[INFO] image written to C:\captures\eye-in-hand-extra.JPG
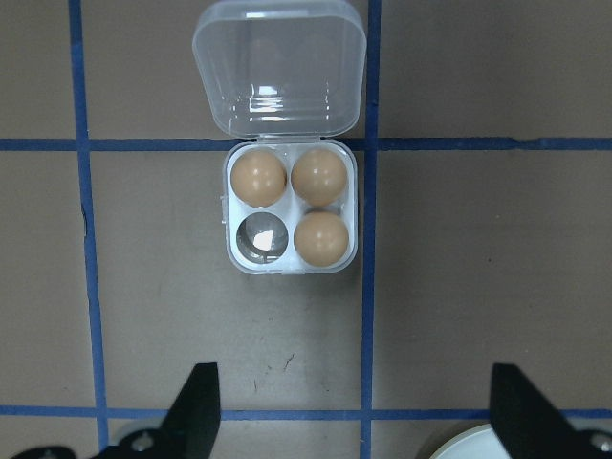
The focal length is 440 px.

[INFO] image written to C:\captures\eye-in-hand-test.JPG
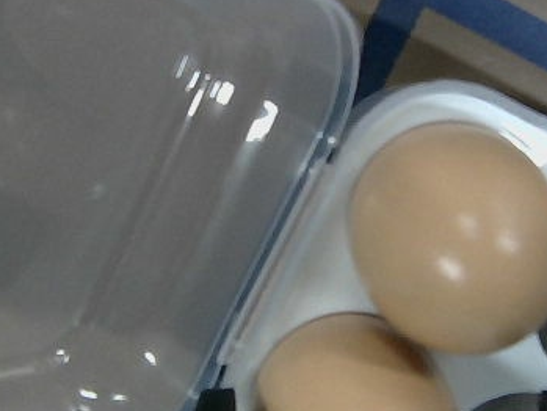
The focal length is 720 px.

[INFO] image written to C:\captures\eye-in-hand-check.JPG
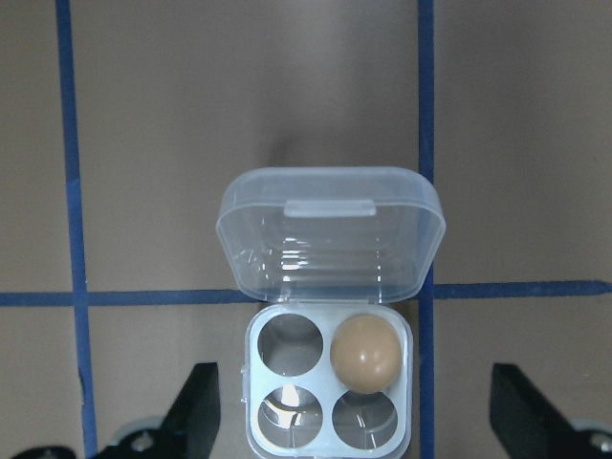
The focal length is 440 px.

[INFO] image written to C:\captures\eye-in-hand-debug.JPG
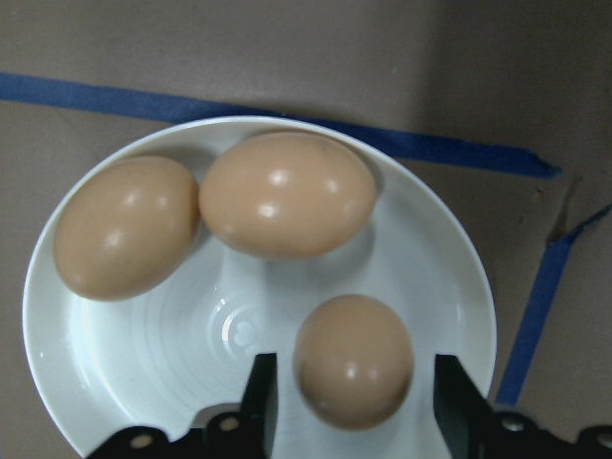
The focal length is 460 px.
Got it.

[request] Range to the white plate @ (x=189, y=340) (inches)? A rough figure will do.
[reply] 8 inches.
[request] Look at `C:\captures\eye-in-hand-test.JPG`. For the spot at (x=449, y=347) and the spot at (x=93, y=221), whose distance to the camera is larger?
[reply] The spot at (x=93, y=221), it's more distant.
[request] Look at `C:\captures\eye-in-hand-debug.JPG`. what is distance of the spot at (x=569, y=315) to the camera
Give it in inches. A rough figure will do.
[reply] The depth is 8 inches.
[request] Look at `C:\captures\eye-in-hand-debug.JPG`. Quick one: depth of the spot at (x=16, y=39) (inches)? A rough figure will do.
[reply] Roughly 7 inches from the viewpoint.
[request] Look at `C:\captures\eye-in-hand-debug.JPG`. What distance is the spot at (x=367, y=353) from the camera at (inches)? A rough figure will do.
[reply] The depth is 6 inches.
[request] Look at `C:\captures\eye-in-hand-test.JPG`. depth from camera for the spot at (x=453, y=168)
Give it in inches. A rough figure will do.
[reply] The camera is 5 inches from the spot at (x=453, y=168).
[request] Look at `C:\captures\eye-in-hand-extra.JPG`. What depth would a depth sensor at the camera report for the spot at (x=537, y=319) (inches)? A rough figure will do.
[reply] It's about 15 inches away.
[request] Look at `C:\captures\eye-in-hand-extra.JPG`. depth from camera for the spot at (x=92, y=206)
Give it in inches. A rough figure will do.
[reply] Roughly 15 inches from the viewpoint.
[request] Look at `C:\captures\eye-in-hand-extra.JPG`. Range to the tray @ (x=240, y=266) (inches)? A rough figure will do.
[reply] Depth: 14 inches.
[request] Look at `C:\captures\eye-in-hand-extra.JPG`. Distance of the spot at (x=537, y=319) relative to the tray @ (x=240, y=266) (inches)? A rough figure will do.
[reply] Roughly 10 inches in a straight line.
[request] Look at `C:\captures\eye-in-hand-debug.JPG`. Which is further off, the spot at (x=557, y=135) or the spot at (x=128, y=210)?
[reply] The spot at (x=557, y=135) is further away.
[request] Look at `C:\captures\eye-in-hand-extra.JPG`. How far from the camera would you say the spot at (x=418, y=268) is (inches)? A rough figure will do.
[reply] About 15 inches from the camera.
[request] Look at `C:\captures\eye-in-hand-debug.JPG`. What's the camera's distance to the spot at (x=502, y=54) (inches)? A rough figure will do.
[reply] The camera is 7 inches from the spot at (x=502, y=54).
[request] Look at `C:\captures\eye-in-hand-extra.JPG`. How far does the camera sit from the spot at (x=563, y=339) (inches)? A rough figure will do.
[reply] 16 inches, roughly.
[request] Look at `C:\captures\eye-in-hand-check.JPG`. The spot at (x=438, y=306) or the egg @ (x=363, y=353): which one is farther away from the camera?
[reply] The spot at (x=438, y=306), I'd say.
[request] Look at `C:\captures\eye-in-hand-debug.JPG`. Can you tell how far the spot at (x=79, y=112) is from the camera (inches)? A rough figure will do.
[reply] About 7 inches.
